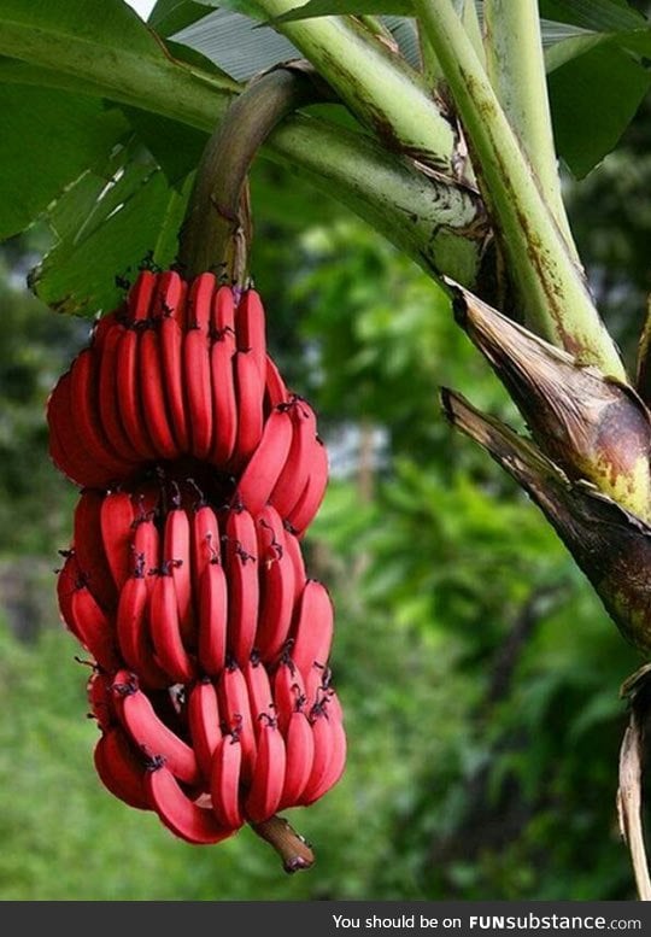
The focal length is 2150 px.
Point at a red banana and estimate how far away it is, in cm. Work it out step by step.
Position in the image: (241, 583)
Endpoints: (240, 510), (242, 663)
Apparent size = √((242 - 240)² + (663 - 510)²) = 153 px
Actual size ≈ 14.3 cm
Distance from the camera = focal length × actual size / apparent size = 2150 × 14.3 / 153 = 200.9 cm
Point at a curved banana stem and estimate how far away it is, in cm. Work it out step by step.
Position in the image: (232, 167)
Endpoints: (191, 275), (285, 65)
Apparent size = √((285 - 191)² + (275 - 65)²) = 230 px
Actual size ≈ 22.5 cm
Distance from the camera = focal length × actual size / apparent size = 2150 × 22.5 / 230 = 210.3 cm
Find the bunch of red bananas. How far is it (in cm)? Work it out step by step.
Position in the image: (197, 560)
Endpoints: (163, 275), (230, 835)
Apparent size = √((230 - 163)² + (835 - 275)²) = 564 px
Actual size ≈ 53.3 cm
Distance from the camera = focal length × actual size / apparent size = 2150 × 53.3 / 564 = 203.2 cm
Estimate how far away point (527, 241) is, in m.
2.14
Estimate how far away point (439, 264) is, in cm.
219.4
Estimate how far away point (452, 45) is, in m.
2.15
